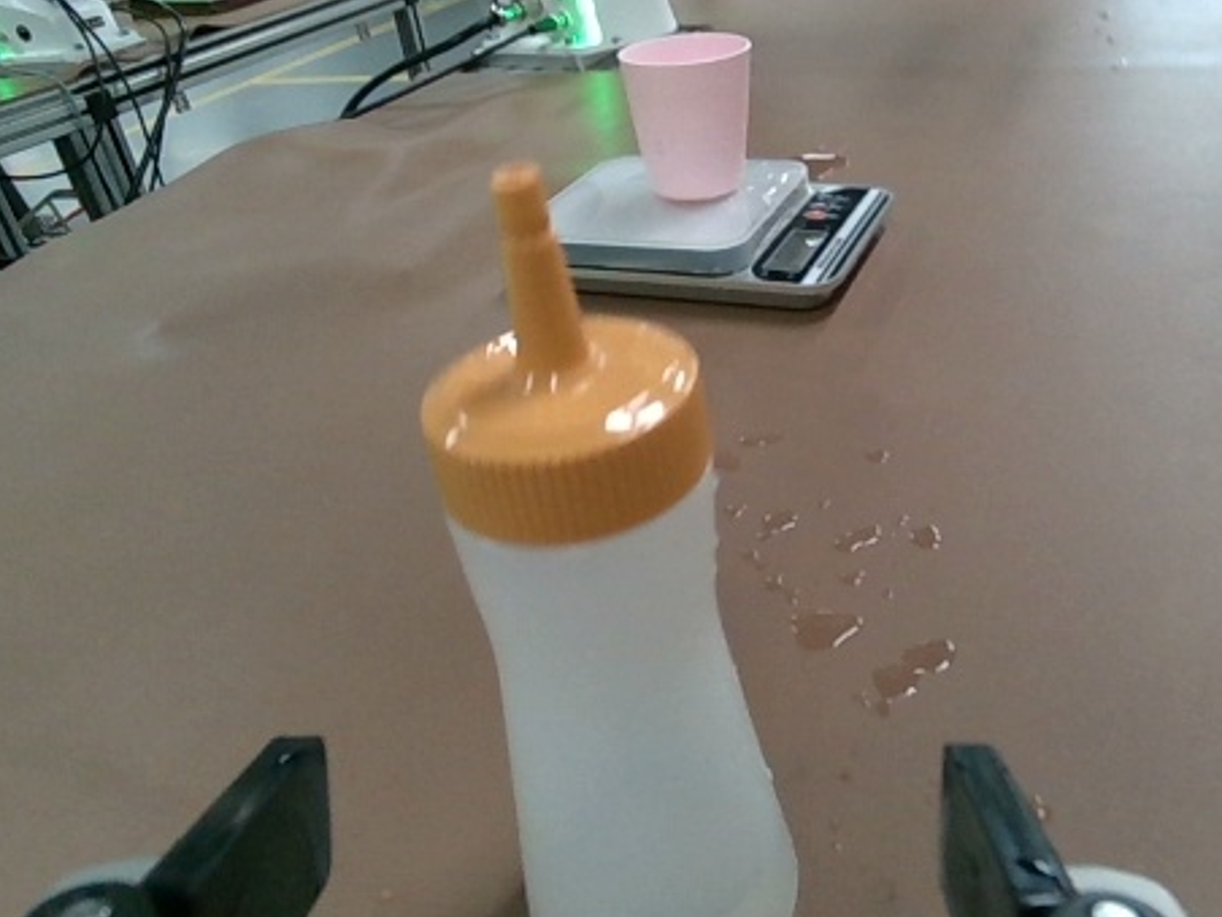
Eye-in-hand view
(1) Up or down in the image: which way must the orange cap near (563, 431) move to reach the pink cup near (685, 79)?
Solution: up
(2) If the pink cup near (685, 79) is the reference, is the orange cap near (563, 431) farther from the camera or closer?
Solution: closer
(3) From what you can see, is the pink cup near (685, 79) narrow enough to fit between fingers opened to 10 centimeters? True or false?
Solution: true
